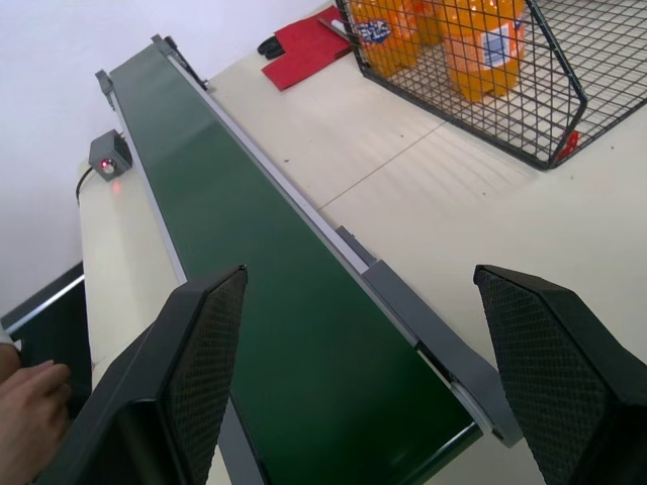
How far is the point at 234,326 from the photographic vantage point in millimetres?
93

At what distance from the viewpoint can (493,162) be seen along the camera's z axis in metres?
0.295

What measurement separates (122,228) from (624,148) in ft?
1.512

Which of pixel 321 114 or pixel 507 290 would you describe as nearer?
pixel 507 290

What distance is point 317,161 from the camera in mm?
378

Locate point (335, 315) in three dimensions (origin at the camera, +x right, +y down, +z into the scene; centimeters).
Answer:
(0.5, 3.2, 17.7)

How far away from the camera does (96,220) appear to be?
481mm

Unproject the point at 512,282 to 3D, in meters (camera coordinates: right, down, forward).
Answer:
(0.042, 0.009, 0.088)

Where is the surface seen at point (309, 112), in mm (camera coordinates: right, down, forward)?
(-15, -144, 435)

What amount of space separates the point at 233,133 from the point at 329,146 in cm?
10.3

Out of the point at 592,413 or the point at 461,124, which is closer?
the point at 592,413

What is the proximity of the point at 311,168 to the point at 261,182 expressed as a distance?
0.120 m

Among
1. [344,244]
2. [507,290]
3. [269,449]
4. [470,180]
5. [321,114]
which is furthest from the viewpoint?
[321,114]

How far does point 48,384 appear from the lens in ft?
1.359

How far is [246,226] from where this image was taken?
23.9 centimetres

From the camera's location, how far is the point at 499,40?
0.965ft

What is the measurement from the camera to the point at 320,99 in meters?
0.442

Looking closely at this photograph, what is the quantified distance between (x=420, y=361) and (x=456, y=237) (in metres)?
0.134

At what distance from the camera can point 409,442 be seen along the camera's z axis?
0.136 metres

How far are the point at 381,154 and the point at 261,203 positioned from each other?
14.6 centimetres

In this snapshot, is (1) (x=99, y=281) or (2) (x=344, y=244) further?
(1) (x=99, y=281)

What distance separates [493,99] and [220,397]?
0.341 meters

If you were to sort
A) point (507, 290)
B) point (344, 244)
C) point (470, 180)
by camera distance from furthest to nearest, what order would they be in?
point (470, 180), point (344, 244), point (507, 290)
